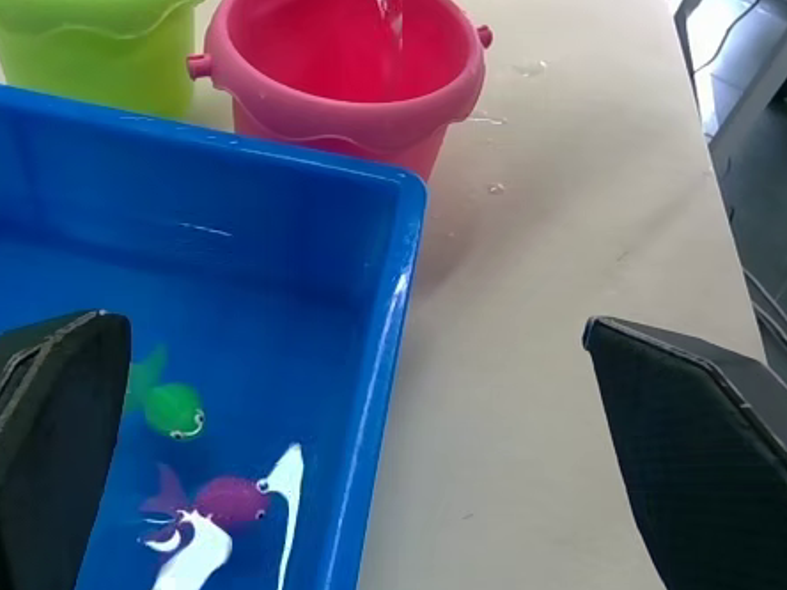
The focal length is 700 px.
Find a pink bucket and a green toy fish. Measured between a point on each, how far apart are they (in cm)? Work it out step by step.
Pink bucket: pixel (300, 46), depth ≈ 31.7 cm
Green toy fish: pixel (171, 404), depth ≈ 23.4 cm
Offset in the image plane ≈ 15.4 cm
Depth offset = 31.7 − 23.4 = 8.3 cm
Distance = √(offset in the image plane² + depth offset²) = √(15.4² + 8.3²) = 17.5 cm
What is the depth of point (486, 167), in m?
0.374
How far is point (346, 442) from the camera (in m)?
0.185
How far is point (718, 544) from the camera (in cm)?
6.9
